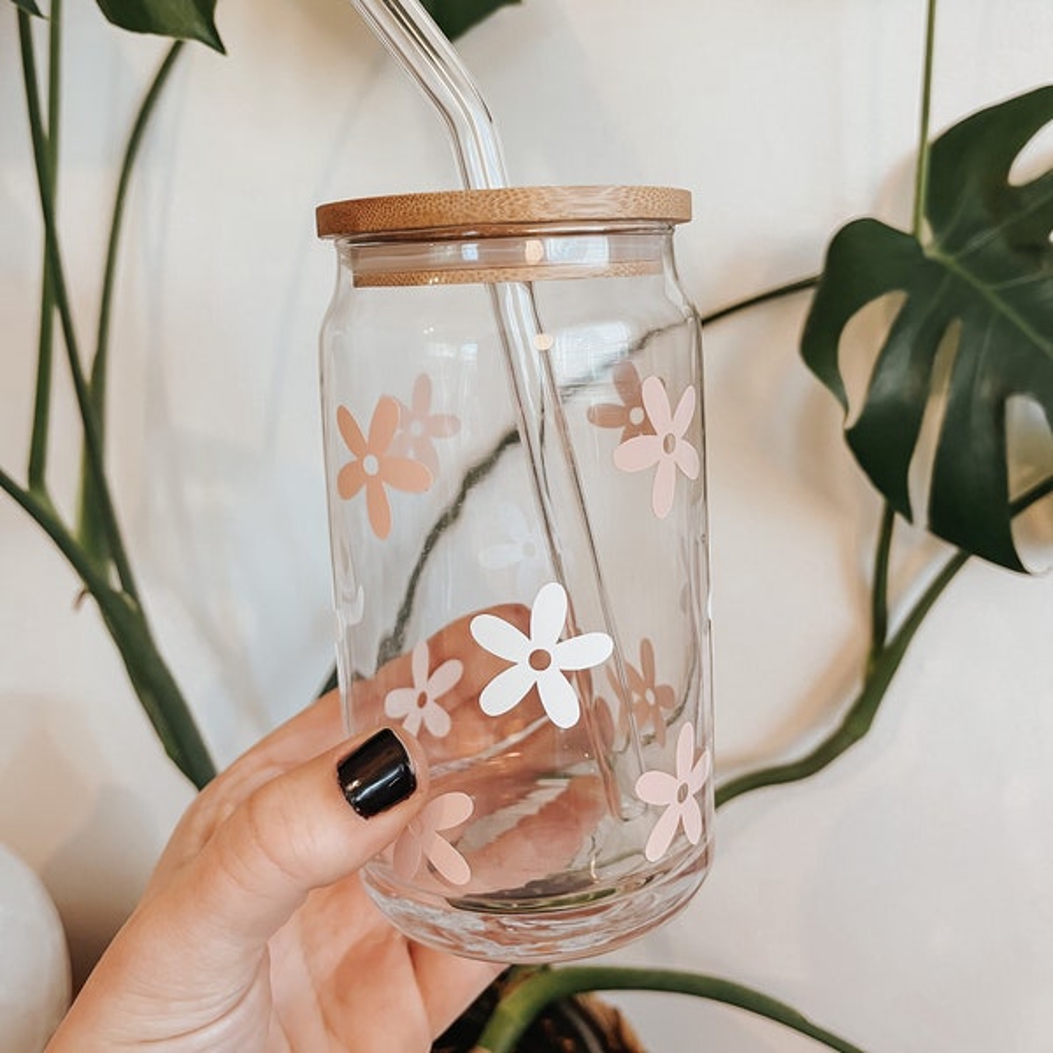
<question>Judging from the image, how far is the clear glass tumbler near x=523, y=555 from the bamboo lid near x=502, y=211? Answer in centimeters. Use a full sentence.</question>
<answer>The Euclidean distance from the clear glass tumbler near x=523, y=555 to the bamboo lid near x=502, y=211 measures 7.8 centimeters.</answer>
<question>The length of the bamboo lid near x=502, y=211 is what? Answer in centimeters. Use a full sentence.</question>
<answer>The longest side of the bamboo lid near x=502, y=211 is approximately 6.8 centimeters.</answer>
<question>Looking at the clear glass tumbler, how wide is it? Answer in centimeters. Tell me briefly.</question>
<answer>The clear glass tumbler measures 7.7 centimeters across.</answer>
